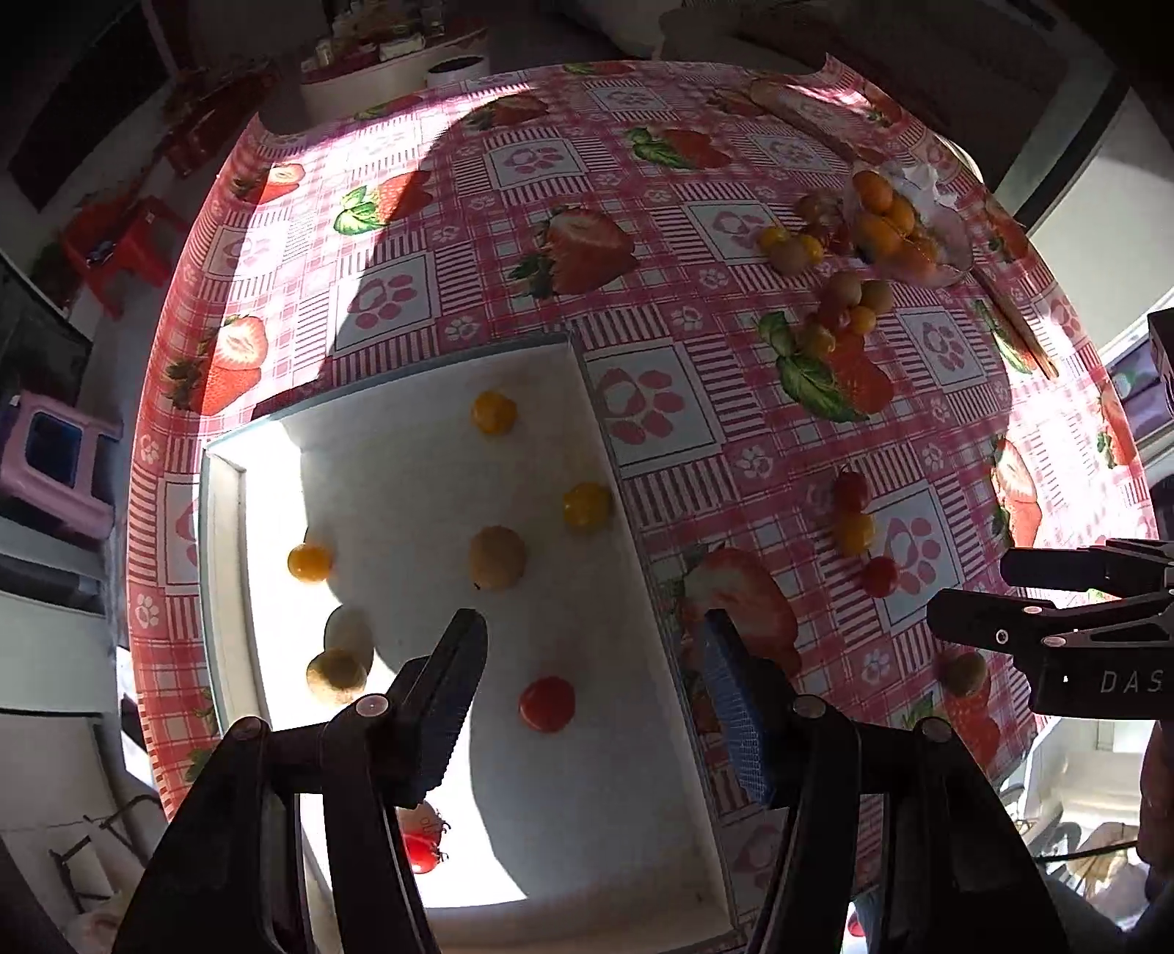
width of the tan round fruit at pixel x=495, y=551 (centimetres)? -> It's about 2.3 centimetres across.
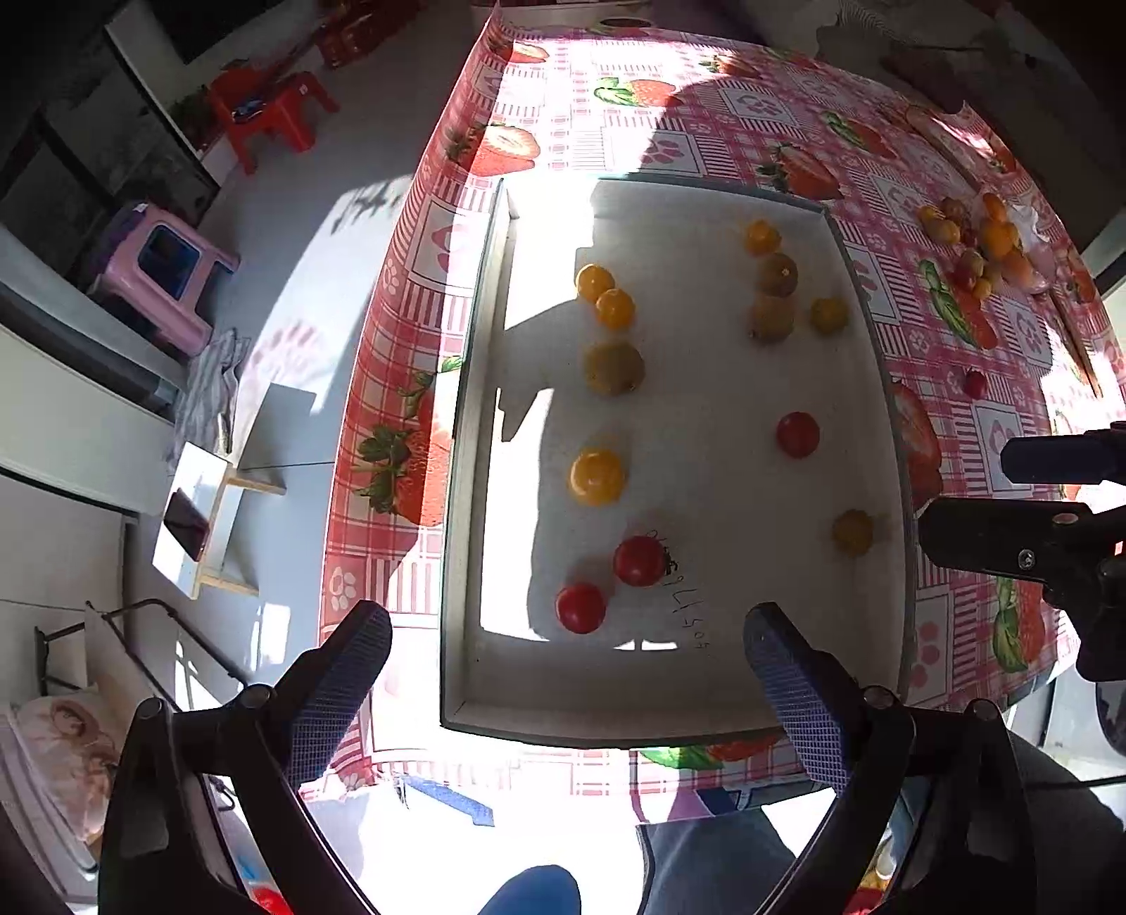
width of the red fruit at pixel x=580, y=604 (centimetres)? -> It's about 2.1 centimetres across.
